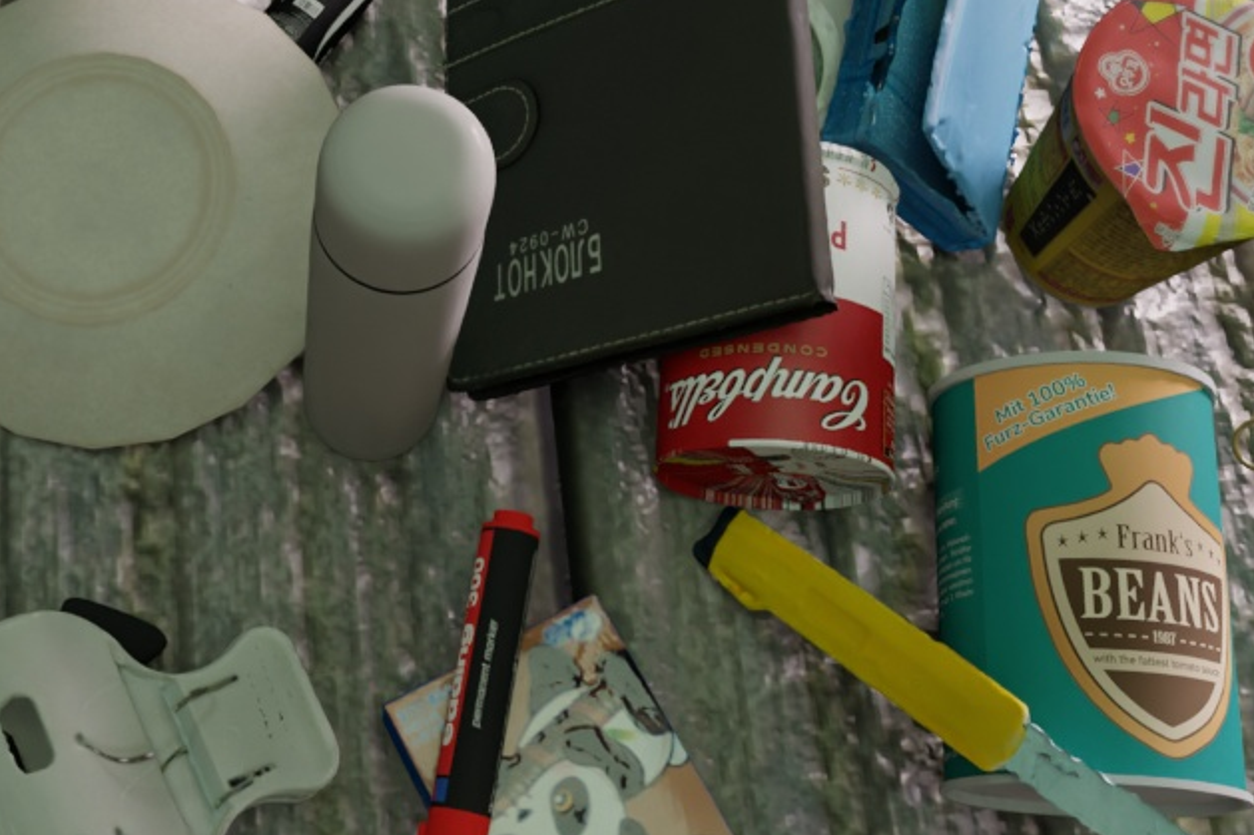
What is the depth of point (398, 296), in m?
0.574
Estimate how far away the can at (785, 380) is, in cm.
67.8
